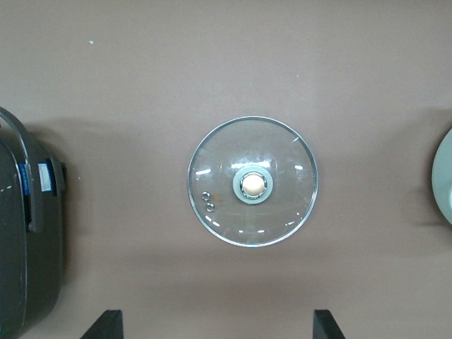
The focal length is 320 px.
- end effector lateral offset to the lid at [254, 176]: right by 4 cm
- fingers to the lid at [254, 176] forward along the tool axis: 40 cm
- Cam view up-or-down from the gripper's centerline for the lid at [254, 176]: up
